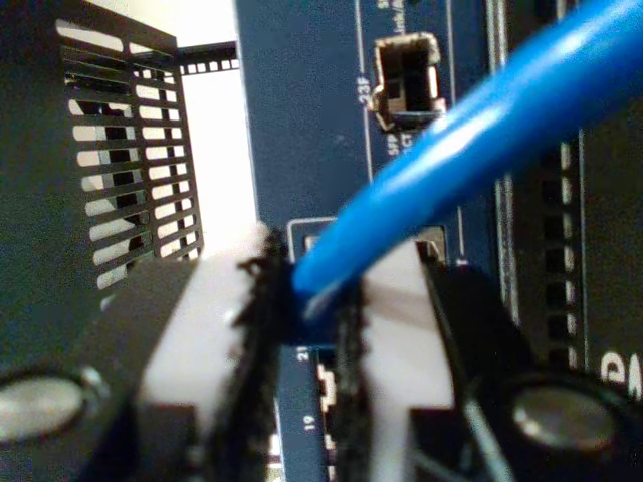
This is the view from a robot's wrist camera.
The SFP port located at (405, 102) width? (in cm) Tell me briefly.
For the SFP port located at (405, 102), the width is 1.1 cm.

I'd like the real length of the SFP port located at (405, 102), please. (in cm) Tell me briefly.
The length of the SFP port located at (405, 102) is about 1.7 cm.

